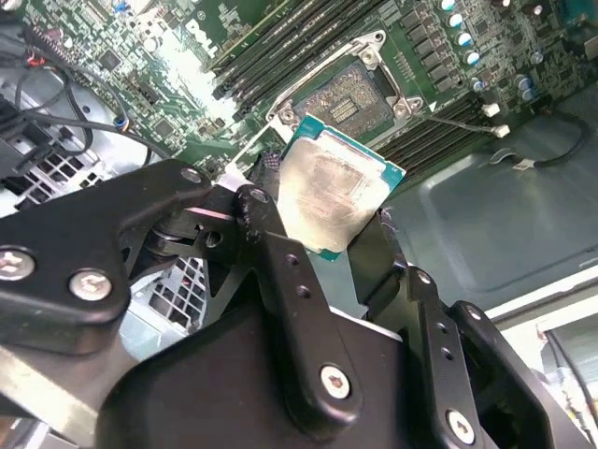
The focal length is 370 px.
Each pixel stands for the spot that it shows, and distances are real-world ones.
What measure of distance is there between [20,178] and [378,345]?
0.287 metres

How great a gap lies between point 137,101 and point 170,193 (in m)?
0.225

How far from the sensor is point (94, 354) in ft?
0.196

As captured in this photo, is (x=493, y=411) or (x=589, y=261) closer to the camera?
(x=493, y=411)

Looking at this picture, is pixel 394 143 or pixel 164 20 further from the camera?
pixel 394 143

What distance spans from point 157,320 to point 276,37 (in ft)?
0.774

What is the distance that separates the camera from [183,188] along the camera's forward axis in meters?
0.097

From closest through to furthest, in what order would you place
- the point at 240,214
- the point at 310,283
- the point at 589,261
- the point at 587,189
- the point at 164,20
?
the point at 310,283 → the point at 240,214 → the point at 589,261 → the point at 587,189 → the point at 164,20

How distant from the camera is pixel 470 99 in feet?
0.884

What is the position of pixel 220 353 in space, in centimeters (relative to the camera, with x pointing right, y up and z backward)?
(-1.3, -2.3, -6.4)

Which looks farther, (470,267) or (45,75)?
(45,75)

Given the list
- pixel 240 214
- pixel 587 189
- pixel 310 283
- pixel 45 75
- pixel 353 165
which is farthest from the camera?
pixel 45 75

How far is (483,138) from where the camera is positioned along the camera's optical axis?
0.289 m

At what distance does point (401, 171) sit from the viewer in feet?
0.471

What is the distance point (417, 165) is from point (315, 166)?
191 mm

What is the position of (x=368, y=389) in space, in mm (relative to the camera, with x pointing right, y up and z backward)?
(14, -33, -72)

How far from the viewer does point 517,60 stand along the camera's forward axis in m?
0.257

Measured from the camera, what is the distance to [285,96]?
27.4 centimetres

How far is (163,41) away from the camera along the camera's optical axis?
0.255 meters

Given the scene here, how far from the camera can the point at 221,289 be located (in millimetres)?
102

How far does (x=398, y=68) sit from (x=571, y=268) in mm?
167

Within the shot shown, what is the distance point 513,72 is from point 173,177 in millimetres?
265

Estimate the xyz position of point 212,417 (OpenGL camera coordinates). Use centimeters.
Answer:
(-1.2, -2.9, -5.4)
